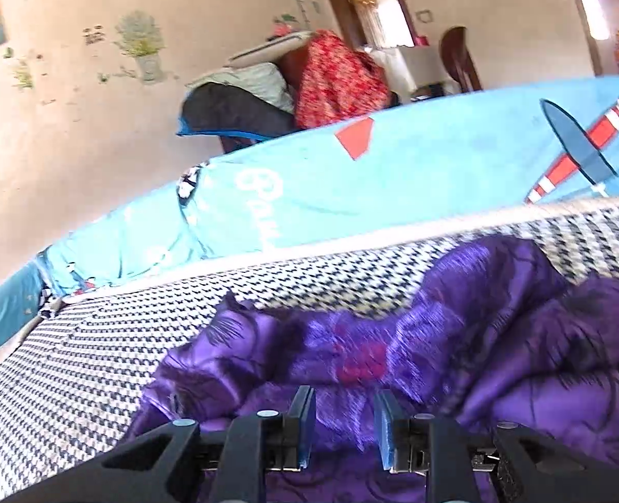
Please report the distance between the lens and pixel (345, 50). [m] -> approximately 1.35 meters
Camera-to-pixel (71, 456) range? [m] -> approximately 0.34 meters
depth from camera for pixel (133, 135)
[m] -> approximately 1.69 meters
